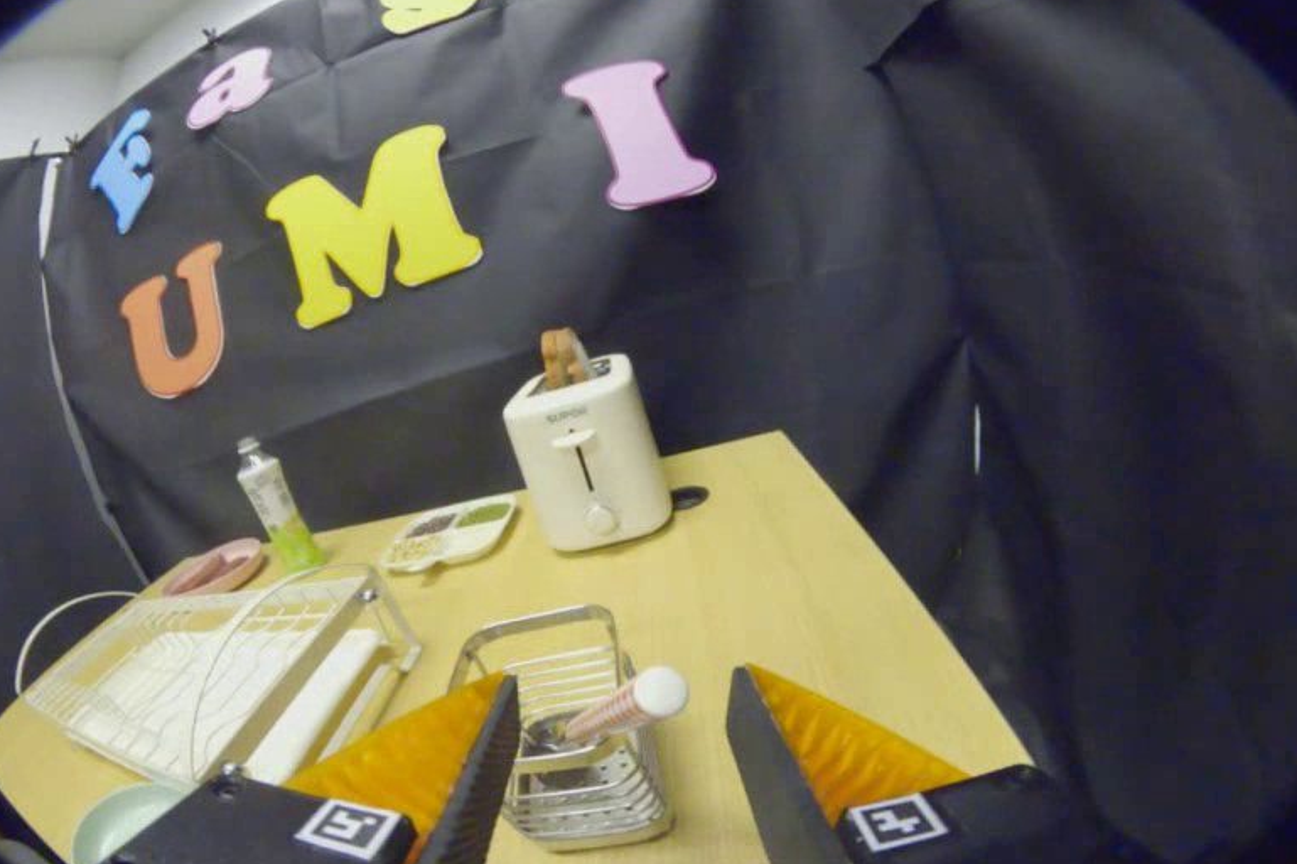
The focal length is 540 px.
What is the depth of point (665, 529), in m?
0.515
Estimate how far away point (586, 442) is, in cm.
45.2
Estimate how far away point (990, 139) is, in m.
0.411
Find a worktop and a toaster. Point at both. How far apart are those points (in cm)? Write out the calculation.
Worktop: pixel (712, 556), depth ≈ 43.6 cm
Toaster: pixel (589, 449), depth ≈ 45.7 cm
Offset across the image ≈ 14.2 cm
Depth offset = 45.7 − 43.6 = 2.1 cm
Straight-line distance = √(offset across the image² + depth offset²) = √(14.2² + 2.1²) = 14.4 cm
